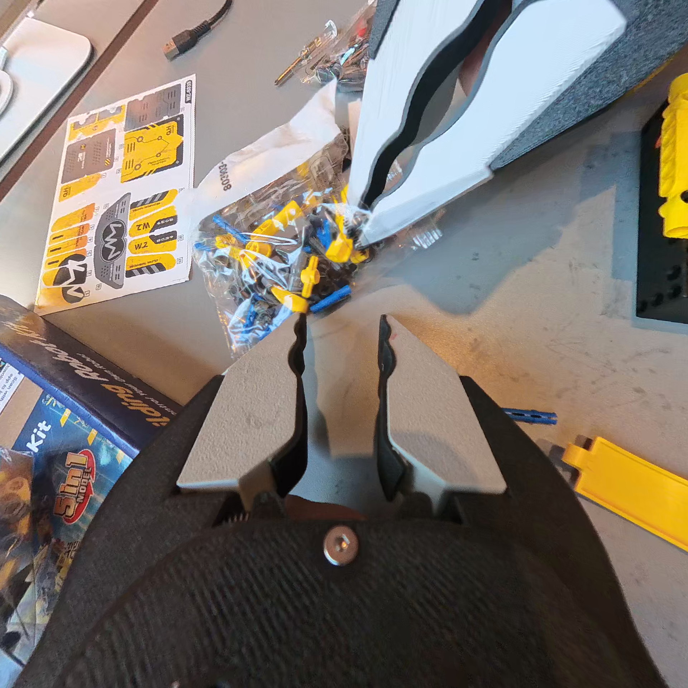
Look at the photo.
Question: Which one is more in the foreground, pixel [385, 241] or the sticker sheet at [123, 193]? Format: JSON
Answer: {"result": "pixel [385, 241]"}

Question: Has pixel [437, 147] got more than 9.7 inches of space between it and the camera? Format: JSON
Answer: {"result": false}

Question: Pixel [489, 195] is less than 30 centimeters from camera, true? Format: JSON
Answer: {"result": true}

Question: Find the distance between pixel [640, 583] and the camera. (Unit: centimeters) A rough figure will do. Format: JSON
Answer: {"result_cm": 11}

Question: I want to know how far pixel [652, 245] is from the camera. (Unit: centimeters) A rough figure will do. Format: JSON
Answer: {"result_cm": 13}

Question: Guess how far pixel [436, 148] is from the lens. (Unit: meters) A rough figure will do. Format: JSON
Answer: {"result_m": 0.11}

